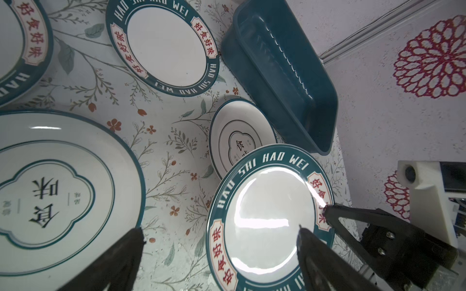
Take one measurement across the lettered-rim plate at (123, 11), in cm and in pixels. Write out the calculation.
Physical size ≈ 17.5 cm
Opposite edges: (114, 48), (217, 48)
Size in pixels = 217 - 114 = 103 px
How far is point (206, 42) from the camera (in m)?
0.313
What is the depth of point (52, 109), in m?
0.183
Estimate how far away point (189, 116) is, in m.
0.277
